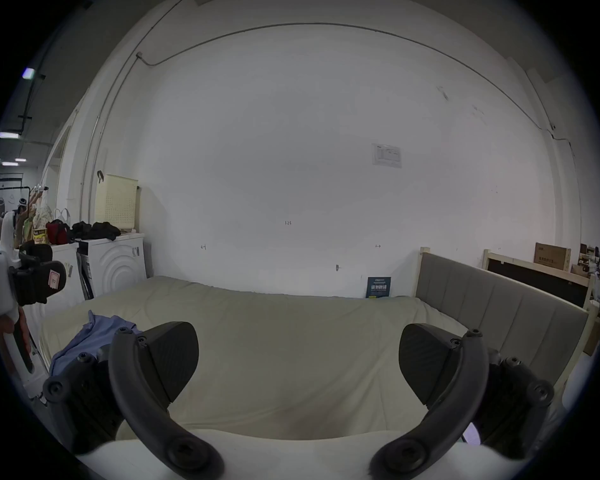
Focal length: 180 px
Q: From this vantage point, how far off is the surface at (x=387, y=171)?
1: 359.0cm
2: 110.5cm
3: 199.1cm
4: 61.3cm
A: 2
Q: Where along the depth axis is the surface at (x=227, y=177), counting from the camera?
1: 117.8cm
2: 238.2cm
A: 1
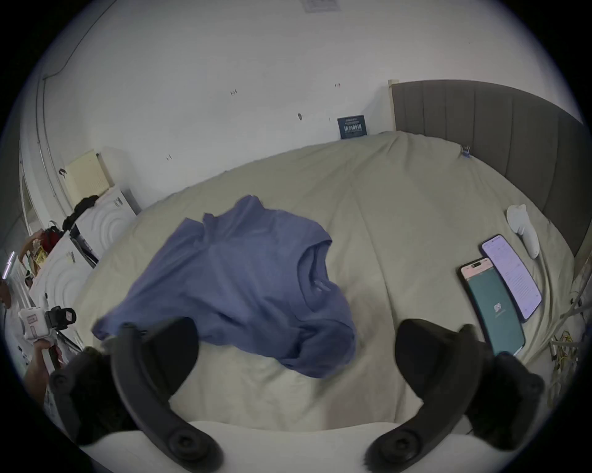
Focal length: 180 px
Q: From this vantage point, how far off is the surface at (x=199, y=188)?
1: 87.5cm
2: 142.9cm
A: 1
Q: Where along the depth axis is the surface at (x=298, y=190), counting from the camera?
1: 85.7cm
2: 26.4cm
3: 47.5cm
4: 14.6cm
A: 3
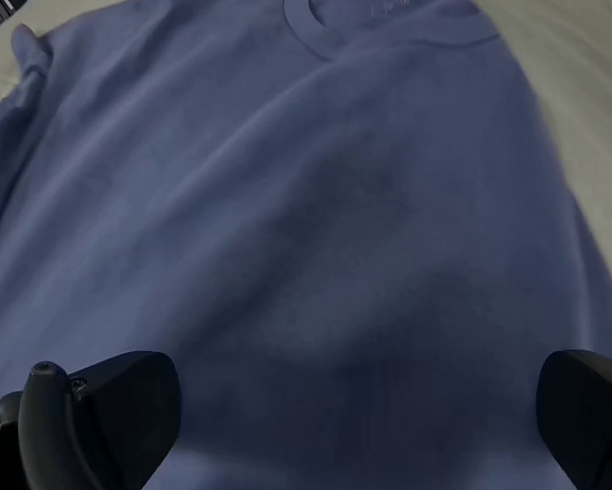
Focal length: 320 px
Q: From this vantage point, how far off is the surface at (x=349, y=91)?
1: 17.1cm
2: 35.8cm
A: 1
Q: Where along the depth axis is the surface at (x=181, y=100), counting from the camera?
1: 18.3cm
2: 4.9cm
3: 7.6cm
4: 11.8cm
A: 1
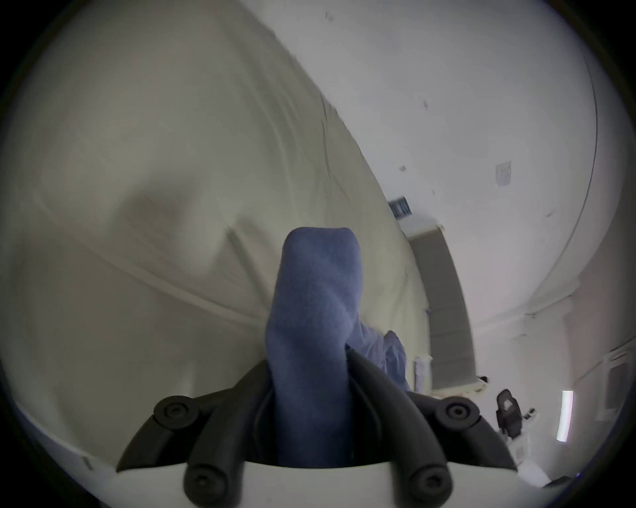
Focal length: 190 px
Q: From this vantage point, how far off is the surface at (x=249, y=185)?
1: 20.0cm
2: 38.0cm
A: 1
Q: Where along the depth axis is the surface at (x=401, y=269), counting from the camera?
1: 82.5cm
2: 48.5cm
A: 1
